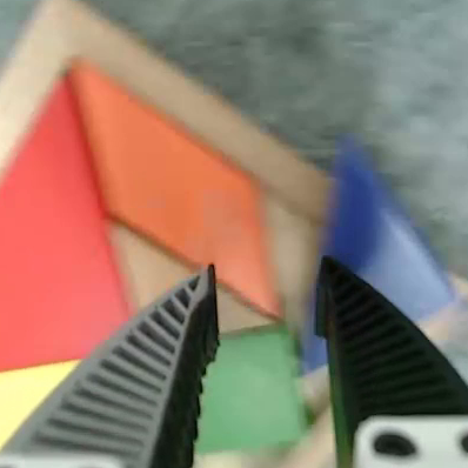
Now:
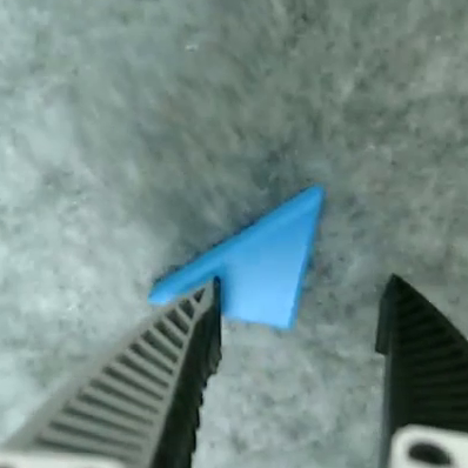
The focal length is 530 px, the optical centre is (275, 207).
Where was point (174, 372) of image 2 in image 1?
on the gripper
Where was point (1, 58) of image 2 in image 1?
out of view
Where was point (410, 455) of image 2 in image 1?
on the gripper
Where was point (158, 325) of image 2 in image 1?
on the gripper
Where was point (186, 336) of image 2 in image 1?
on the gripper
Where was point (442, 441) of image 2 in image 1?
on the gripper
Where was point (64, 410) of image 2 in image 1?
on the gripper
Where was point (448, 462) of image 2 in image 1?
on the gripper
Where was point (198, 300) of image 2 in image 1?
on the gripper
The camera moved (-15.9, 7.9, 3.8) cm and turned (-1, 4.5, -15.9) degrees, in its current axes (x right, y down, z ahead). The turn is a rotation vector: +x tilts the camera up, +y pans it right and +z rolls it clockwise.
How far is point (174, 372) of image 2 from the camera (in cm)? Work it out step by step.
Match in image 1: it moves with the camera, so can't triangulate
Depth: about 9.2 cm
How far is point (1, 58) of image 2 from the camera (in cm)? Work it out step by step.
Match in image 1: out of view, so can't triangulate
Depth: about 10.5 cm
